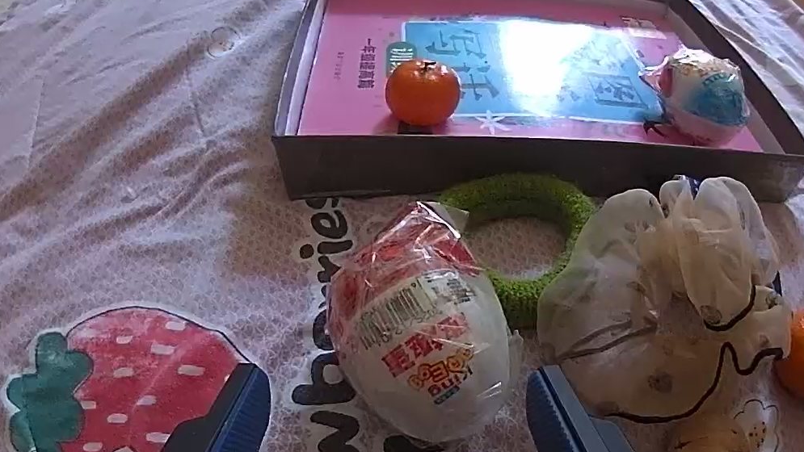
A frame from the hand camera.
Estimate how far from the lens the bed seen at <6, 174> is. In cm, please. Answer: about 22.9 cm
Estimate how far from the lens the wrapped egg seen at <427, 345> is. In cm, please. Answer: about 13.3 cm
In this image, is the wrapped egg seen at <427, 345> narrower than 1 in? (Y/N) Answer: N
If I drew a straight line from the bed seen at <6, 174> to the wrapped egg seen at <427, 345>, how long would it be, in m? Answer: about 0.272 m
